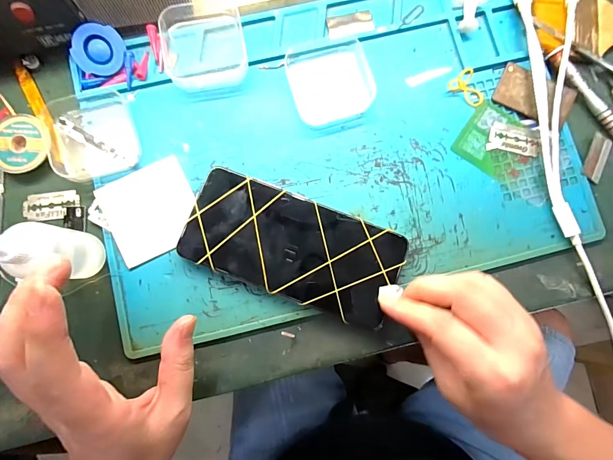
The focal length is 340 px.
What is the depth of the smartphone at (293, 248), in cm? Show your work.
Edge pixels: (193, 207), (394, 283)
Physical size parallel to the image plane ≈ 16.2 cm
Apparent size = √((394 − 193)² + (283 − 207)²) = 215 px
Distance = focal length × physical size ÷ apparent size = 340 × 16.2 ÷ 215 = 25.6 cm
